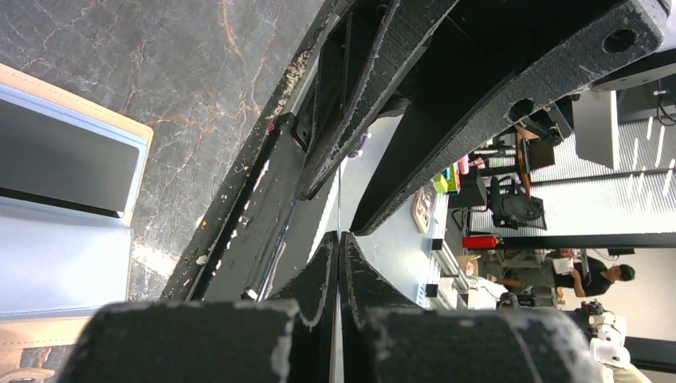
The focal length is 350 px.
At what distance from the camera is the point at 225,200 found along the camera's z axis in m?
0.337

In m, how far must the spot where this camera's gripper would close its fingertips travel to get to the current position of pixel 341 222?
0.349

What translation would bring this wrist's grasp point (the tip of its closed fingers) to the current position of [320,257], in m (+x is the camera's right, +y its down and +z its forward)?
(-0.005, 0.001, -0.043)

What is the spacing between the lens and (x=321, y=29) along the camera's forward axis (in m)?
0.509

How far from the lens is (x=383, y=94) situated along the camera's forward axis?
119mm

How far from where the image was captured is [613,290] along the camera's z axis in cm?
373.7

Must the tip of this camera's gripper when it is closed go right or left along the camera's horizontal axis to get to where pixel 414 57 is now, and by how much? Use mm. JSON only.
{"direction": "right", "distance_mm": 25}

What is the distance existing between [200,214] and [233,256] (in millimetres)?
54

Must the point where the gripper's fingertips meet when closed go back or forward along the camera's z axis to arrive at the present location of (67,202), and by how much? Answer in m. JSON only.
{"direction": "forward", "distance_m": 0.069}

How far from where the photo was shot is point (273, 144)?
1.304ft

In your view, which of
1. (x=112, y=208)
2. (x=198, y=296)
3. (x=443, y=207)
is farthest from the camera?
(x=443, y=207)

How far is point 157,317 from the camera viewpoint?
3.2 cm

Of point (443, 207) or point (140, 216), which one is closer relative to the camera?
point (140, 216)

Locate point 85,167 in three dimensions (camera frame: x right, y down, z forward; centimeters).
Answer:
(-17.2, -1.7, 22.8)

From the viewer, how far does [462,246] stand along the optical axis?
3.810m

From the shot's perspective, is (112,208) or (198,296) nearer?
(112,208)

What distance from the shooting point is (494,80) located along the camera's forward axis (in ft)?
0.392

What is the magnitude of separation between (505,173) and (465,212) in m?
0.583

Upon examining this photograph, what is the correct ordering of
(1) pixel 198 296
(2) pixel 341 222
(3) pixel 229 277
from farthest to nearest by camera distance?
(2) pixel 341 222, (3) pixel 229 277, (1) pixel 198 296

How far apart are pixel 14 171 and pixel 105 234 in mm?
61

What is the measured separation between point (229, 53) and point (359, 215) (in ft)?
0.930

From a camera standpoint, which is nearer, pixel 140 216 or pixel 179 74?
pixel 140 216

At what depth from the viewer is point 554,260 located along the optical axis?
370.8 cm

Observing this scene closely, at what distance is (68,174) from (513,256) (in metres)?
4.243

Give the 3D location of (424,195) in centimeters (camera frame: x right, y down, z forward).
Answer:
(18.0, 0.4, 77.2)

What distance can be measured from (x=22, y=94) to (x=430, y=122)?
0.239 m

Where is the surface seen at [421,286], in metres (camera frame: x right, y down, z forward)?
(0.163, 0.196, 0.724)
